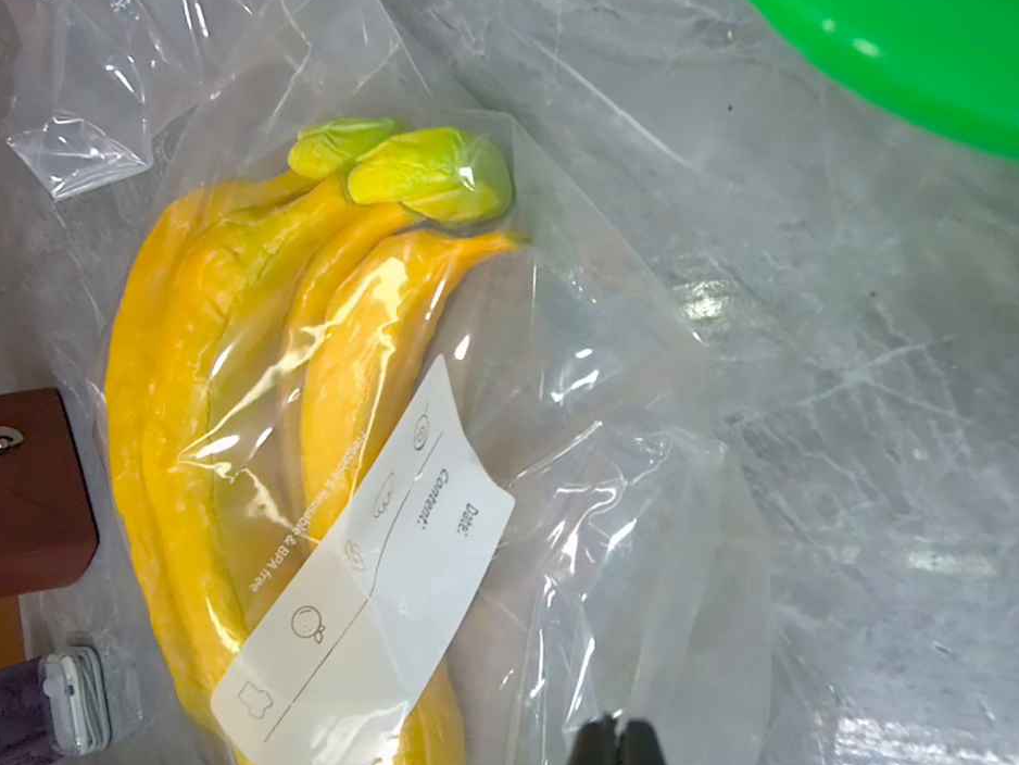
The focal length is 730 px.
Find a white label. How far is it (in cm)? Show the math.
Location: (317, 692)
Edges: (317, 547), (451, 637)
Size in the image = sqrt((451 - 317)^2 + (637 - 547)^2) = 161 px
Actual size: about 4.6 cm
Distance = focal length * actual size / size in the image = 730 * 4.6 / 161 = 20.9 cm
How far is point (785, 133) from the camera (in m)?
0.17
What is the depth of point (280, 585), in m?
0.22
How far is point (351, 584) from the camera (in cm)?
21.2
